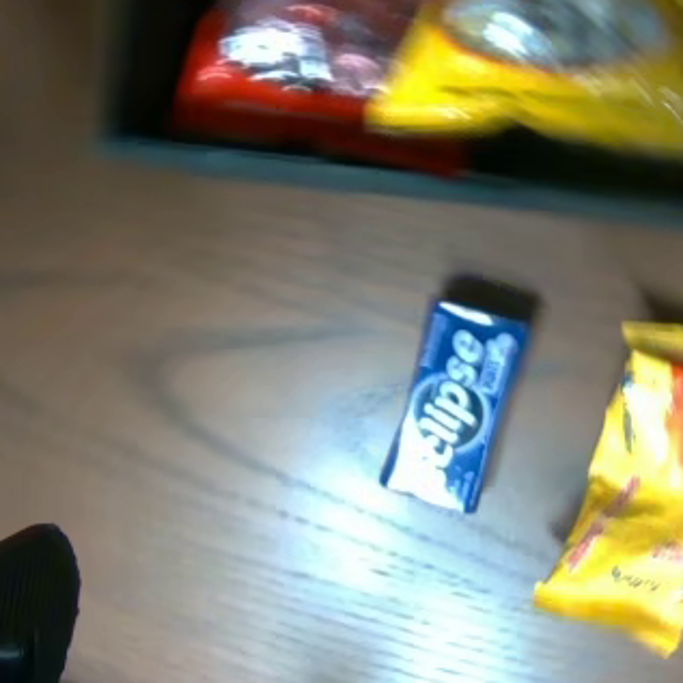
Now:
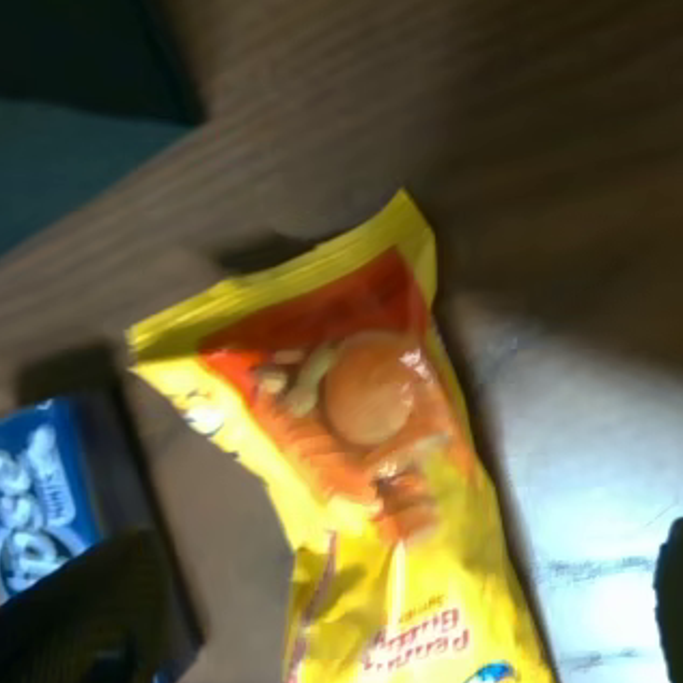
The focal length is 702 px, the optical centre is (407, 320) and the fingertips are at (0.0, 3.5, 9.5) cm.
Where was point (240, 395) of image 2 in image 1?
[672, 393]
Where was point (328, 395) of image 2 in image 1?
out of view
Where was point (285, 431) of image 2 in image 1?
out of view
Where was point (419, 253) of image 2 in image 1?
out of view
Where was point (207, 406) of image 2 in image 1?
[650, 388]
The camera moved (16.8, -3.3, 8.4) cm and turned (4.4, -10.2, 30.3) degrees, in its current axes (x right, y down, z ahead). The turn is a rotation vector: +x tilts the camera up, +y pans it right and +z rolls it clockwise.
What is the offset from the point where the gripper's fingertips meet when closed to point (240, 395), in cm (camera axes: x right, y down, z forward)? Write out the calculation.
In image 1: (672, 393)
Lens distortion: small
Without the rotation = (672, 393) rotated by (-4.4, 10.2, -30.3) degrees = (838, 262)
Disparity in x = 838 − 240 = 598 px
Pixels from centre = 838 − 407 = 431 px
Depth = (focal length × move right − pixels from centre × move ahead) ÷ disparity = (702 × 16.8 − 431 × 8.4) ÷ 598 = (11793.6 − 3620.4) ÷ 598 = 8173.2 ÷ 598 = 13.7 cm
Right of the camera = (x − centre x) × depth ÷ focal length = (240 − 407) × 13.7 ÷ 702 = -3.3 cm
Down from the camera = (y − centre y) × depth ÷ focal length = (395 − 320) × 13.7 ÷ 702 = 1.5 cm
Offset = (right, down, depth) − fingertips = (-3.3, 1.5, 13.7) − (0.0, 3.5, 9.5) = (-3.3, -2.0, 4.2) cm
Between the fingers? no
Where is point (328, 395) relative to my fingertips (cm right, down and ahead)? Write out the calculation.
In image 1: out of view, so can't triangulate
Estimated depth ≈ 12.7 cm
Right of the camera = (x − centre x) × depth ÷ focal length = (328 − 407) × 12.7 ÷ 702 = -1.4 cm
Down from the camera = (y − centre y) × depth ÷ focal length = (395 − 320) × 12.7 ÷ 702 = 1.4 cm
Offset = (right, down, depth) − fingertips = (-1.4, 1.4, 12.7) − (0.0, 3.5, 9.5) = (-1.4, -2.1, 3.2) cm
Between the fingers? no
